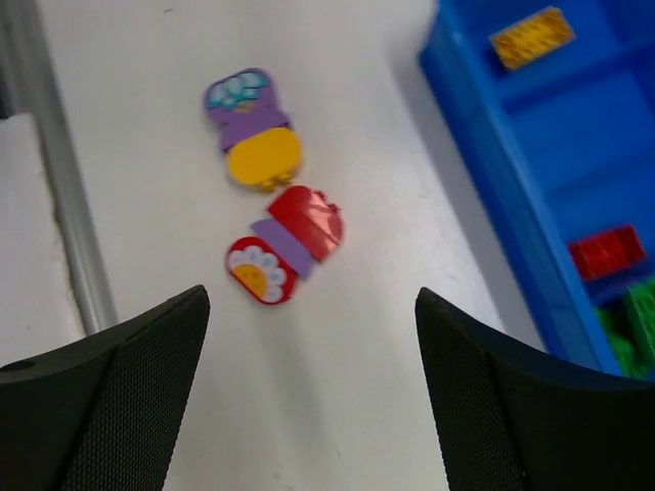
Operator: If the left and right halves of the photo were swapped, would the part of the blue tray at 554,135 end up in the right half?
Robot: No.
Operator: Suppose the robot wants the blue tray at 554,135 dead centre in its view. Should it rotate the camera right or left?
Robot: Right.
Operator: Pushing it away from the image centre, which direction does the yellow lego at 542,33 go: right or left?
Robot: Right.
